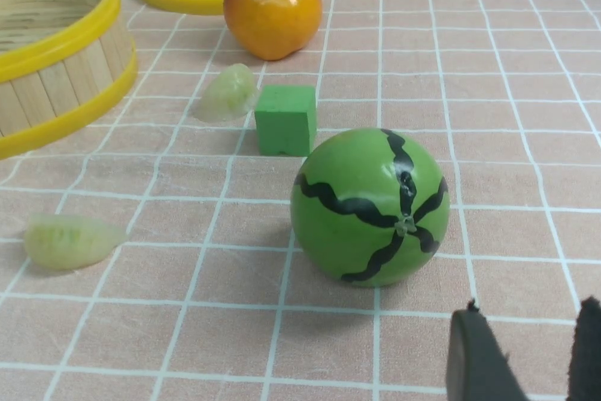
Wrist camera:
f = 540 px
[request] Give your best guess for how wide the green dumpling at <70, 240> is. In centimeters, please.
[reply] 3.0 cm.
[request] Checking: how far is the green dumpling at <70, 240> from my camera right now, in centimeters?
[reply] 29.5 cm.
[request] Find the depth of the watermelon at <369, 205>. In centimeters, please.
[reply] 23.1 cm.
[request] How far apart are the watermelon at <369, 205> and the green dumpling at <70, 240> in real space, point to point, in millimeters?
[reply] 169 mm.
